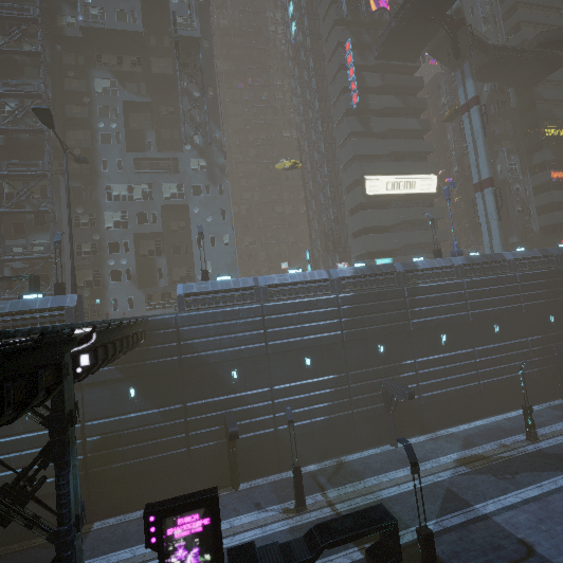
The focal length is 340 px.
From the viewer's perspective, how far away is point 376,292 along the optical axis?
27.1 meters

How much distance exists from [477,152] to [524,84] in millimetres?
20501

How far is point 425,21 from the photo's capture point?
3563 cm

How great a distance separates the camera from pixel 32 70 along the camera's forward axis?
34501mm

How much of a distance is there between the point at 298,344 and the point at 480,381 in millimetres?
16730

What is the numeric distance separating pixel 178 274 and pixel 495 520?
120 feet

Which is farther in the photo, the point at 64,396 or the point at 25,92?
the point at 25,92

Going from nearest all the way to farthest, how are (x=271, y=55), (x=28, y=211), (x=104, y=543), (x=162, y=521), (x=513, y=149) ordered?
1. (x=162, y=521)
2. (x=104, y=543)
3. (x=28, y=211)
4. (x=513, y=149)
5. (x=271, y=55)

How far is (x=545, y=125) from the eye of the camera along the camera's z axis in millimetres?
46353

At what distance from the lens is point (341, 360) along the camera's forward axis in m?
26.2

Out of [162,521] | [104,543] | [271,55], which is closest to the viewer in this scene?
[162,521]

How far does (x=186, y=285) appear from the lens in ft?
81.3

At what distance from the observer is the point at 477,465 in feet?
71.9

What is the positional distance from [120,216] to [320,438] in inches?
1167

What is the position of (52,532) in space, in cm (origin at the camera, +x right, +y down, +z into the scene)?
(-612, 671, 958)

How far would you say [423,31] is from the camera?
37923mm

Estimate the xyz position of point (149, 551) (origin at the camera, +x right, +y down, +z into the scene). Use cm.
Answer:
(-679, 1397, 1837)

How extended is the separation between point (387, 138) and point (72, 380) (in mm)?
44407

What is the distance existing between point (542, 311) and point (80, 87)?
52487 mm

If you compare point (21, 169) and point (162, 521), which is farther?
point (21, 169)

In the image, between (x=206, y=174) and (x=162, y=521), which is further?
(x=206, y=174)

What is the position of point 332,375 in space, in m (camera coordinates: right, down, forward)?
(3.97, 7.10, 26.05)

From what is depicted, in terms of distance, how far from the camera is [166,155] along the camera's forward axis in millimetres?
38222
